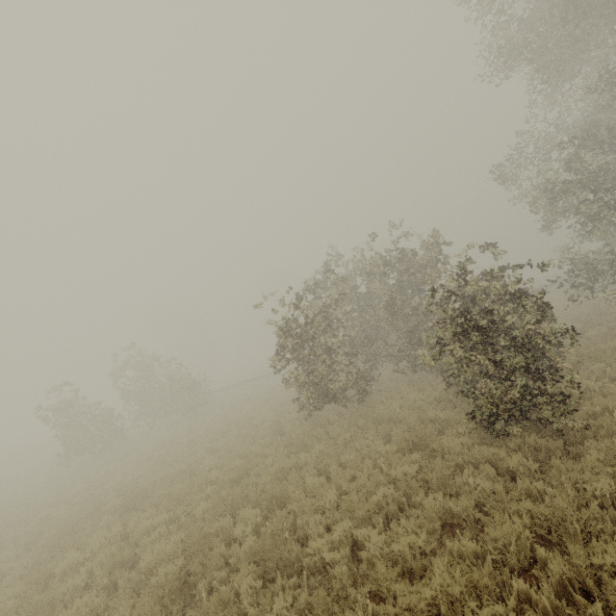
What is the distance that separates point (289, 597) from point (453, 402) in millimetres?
8353

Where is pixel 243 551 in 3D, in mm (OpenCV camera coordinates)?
(-1348, 5137, 6484)

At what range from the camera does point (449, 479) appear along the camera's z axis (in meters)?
6.95

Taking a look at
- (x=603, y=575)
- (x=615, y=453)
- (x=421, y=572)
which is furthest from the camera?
(x=615, y=453)

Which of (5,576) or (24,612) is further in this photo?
(5,576)

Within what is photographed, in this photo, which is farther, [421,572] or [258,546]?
[258,546]

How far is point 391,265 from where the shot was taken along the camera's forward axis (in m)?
14.3

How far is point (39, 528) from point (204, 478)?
623 centimetres

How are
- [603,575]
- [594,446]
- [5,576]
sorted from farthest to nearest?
[5,576] → [594,446] → [603,575]

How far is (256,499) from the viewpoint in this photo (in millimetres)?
8367

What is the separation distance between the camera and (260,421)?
1647 cm

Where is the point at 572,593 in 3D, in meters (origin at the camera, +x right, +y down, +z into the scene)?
(3.26, 3.52, 3.80)

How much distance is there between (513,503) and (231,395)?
29358 millimetres

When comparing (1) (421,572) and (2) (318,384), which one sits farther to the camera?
(2) (318,384)

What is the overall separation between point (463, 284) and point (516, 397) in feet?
9.82

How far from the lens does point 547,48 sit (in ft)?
37.6

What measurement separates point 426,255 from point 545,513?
11205 millimetres

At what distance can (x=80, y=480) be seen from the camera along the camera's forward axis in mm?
16422

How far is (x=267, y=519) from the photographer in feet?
24.8

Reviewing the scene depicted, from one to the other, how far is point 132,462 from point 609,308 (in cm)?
2655

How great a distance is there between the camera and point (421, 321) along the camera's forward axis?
42.7ft

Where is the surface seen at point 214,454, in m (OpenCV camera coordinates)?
(-3.99, 6.25, 13.11)

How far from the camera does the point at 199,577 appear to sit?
6137 millimetres
